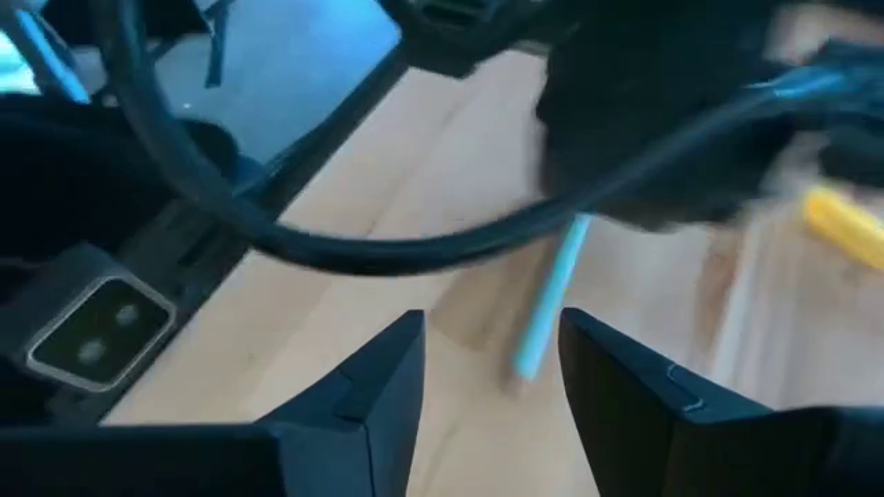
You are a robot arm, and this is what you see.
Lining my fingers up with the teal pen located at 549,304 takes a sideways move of 4 centimeters right.
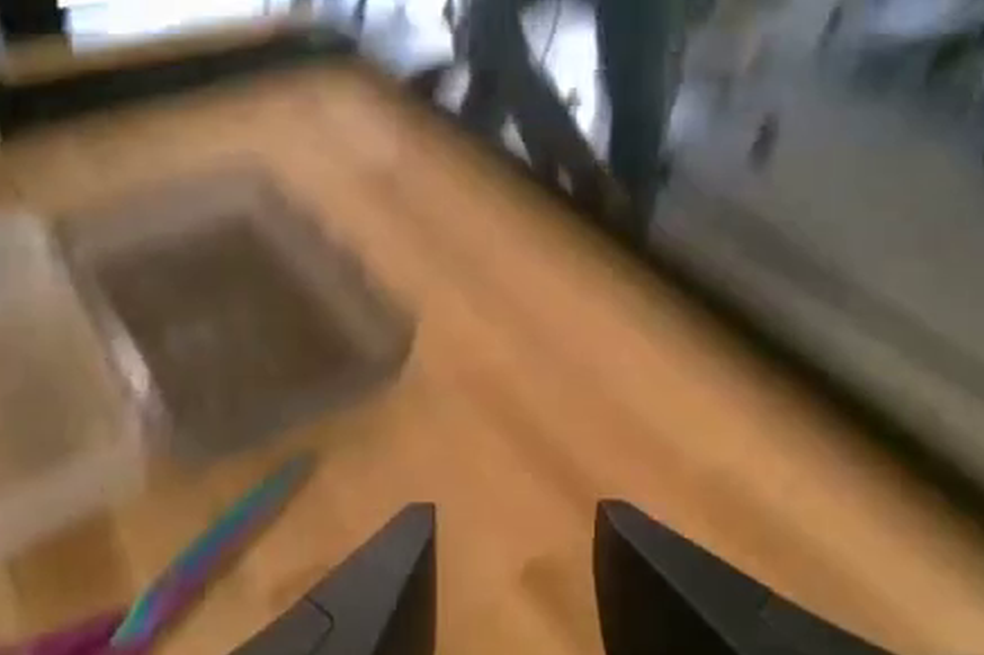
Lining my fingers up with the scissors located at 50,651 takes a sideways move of 16 centimeters left.
